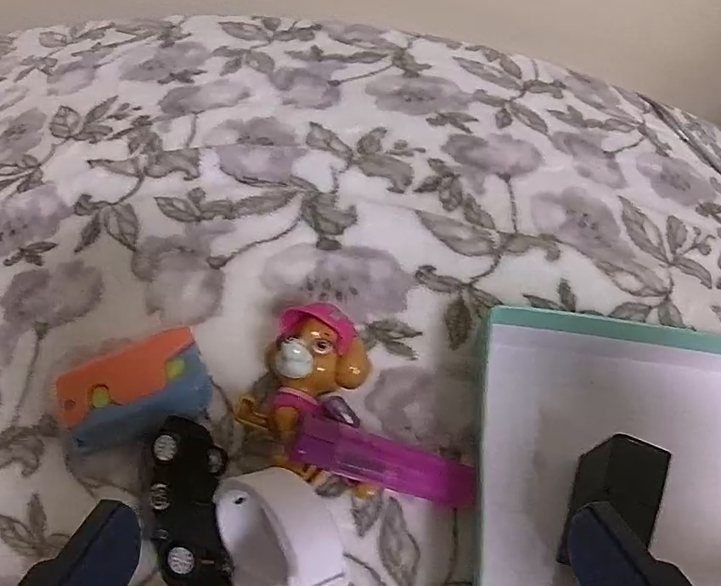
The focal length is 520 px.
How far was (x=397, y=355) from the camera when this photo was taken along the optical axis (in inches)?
9.61

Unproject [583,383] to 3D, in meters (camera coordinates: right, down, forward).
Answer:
(0.111, 0.043, 0.240)

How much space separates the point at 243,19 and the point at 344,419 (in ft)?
1.282

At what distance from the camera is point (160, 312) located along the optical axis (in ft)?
0.814

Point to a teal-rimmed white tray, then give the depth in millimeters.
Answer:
(677, 345), 237 millimeters

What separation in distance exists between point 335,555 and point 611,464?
0.363ft

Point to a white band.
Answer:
(280, 540)

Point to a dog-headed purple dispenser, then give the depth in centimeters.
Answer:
[318,370], 20.6 centimeters

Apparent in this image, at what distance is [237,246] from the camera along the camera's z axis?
0.275 metres

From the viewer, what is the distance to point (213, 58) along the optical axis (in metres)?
0.386

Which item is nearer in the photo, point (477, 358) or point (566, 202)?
point (477, 358)

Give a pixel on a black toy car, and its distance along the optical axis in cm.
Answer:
(183, 515), 16.9 cm

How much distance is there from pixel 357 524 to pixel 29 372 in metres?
0.178

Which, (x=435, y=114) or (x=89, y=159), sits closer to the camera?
(x=89, y=159)

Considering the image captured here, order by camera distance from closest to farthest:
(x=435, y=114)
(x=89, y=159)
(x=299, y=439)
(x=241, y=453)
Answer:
(x=299, y=439), (x=241, y=453), (x=89, y=159), (x=435, y=114)

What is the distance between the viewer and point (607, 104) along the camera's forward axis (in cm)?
39.5

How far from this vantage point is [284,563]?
15.4cm

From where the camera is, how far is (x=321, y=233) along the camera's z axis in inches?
11.13

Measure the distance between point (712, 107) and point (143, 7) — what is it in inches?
23.17

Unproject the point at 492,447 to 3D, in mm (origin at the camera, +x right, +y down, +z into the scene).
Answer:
(59, 67, 218)

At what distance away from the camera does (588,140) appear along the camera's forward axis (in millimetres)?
358
